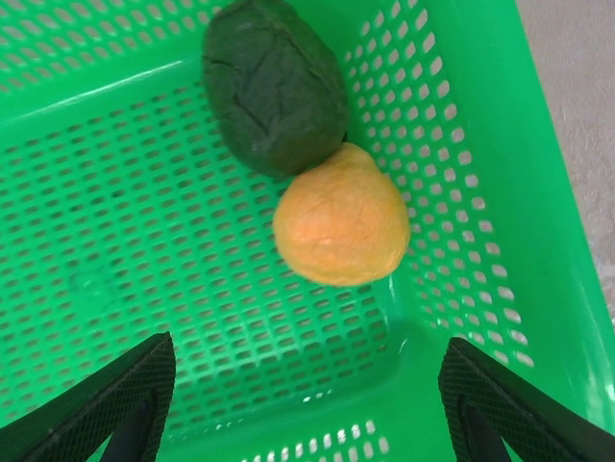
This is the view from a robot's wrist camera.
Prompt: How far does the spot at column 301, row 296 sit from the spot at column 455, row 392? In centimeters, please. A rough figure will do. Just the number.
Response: 12

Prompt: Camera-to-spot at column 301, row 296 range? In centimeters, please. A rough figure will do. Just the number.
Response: 20

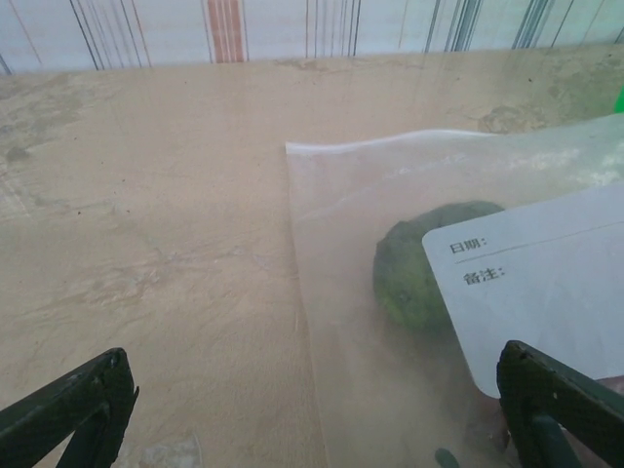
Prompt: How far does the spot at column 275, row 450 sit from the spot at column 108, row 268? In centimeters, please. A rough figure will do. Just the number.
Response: 13

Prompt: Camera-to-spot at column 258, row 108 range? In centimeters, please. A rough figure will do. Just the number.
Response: 32

